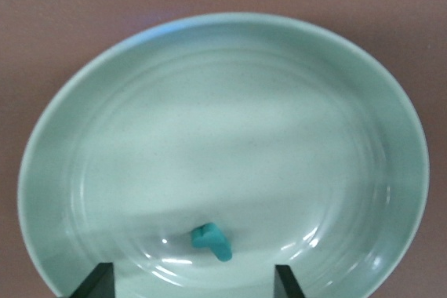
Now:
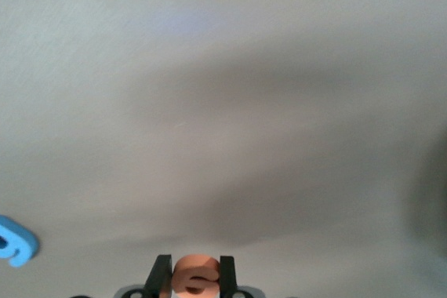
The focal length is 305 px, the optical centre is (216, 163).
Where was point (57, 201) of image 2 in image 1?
out of view
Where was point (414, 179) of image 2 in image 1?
[3, 176]
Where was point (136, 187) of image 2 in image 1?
out of view
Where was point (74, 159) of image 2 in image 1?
out of view
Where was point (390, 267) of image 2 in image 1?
[18, 276]
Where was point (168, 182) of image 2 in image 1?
out of view
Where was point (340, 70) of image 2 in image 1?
out of view
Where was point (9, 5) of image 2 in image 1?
out of view
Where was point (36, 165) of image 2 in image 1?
out of view
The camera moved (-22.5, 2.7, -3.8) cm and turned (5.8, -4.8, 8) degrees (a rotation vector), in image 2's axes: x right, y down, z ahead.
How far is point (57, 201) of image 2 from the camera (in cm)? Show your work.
In image 1: out of view, so can't triangulate
Depth by eye ≈ 19.2 cm
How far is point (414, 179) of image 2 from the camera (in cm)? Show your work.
In image 1: (3, 176)
Lens distortion: small
With the camera's turn undone = (3, 176) rotated by (-5.8, 4.8, -8) degrees = (42, 232)
Disparity in x = 42 − 414 = -372 px
Pixels from centre = 42 − 216 = -174 px
Depth = (focal length × move right − pixels from centre × move ahead) ÷ disparity = (305 × (-22.5) − (-174) × (-3.8)) ÷ (-372) = (-6862.5 − 661.2) ÷ (-372) = -7523.7 ÷ (-372) = 20.2 cm
